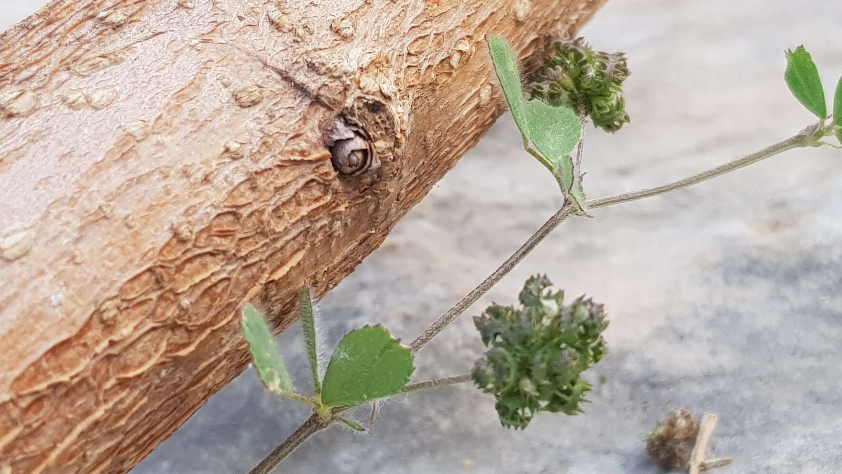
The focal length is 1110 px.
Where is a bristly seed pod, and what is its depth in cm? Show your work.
Location: (538, 353)
Edge pixels: (501, 423), (579, 299)
Size in pixels = √((579 − 501)² + (423 − 299)²) = 146 px
Physical size ≈ 1.3 cm
Depth = focal length × physical size / size in pixels = 1110 × 1.3 / 146 = 9.9 cm
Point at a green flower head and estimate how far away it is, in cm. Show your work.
Location: (583, 82)
Edge pixels: (544, 58), (628, 115)
Size in pixels = √((628 − 544)² + (115 − 58)²) = 102 px
Physical size ≈ 1.1 cm
Depth = focal length × physical size / size in pixels = 1110 × 1.1 / 102 = 12.0 cm
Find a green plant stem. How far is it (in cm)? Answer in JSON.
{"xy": [655, 192], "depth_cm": 10.7}
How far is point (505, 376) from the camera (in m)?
0.096
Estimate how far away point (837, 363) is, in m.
0.129
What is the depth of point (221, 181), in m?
0.098
